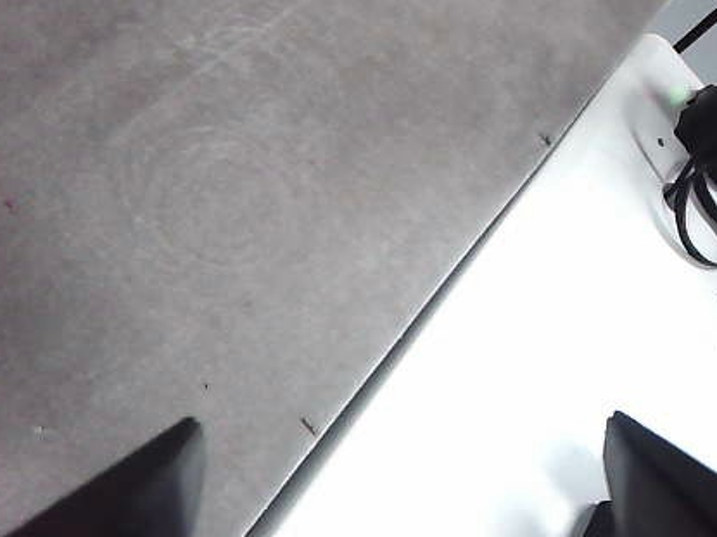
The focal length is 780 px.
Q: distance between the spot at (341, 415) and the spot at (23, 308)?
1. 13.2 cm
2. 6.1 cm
1
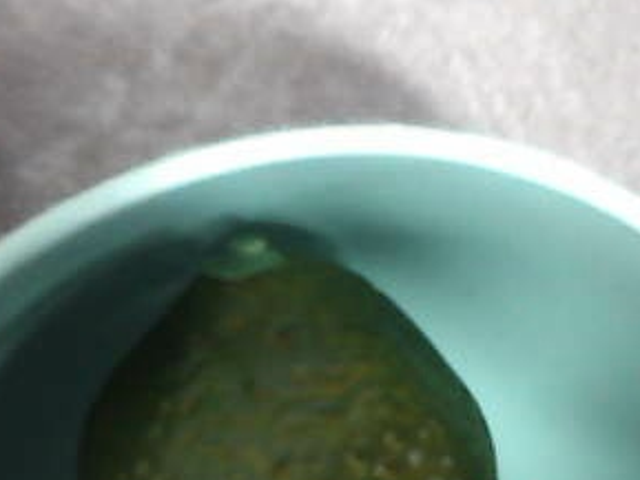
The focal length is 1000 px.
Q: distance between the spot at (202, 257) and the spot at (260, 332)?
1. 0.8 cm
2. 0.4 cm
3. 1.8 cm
3
